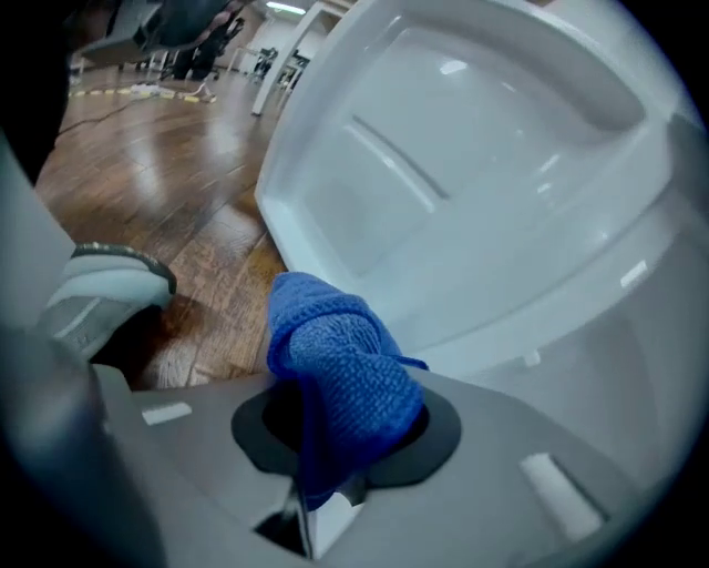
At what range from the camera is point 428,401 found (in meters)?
0.06

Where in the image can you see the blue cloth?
(343, 365)

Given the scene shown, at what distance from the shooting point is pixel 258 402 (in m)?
0.05

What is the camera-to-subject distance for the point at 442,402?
0.05m

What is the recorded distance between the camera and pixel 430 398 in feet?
0.19

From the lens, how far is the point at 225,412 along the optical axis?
0.140 ft

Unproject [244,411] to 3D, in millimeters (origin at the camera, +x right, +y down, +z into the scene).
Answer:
(-40, 48, 47)

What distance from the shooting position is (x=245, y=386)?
61 millimetres

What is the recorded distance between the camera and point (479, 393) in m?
0.06

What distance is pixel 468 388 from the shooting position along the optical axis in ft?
0.19
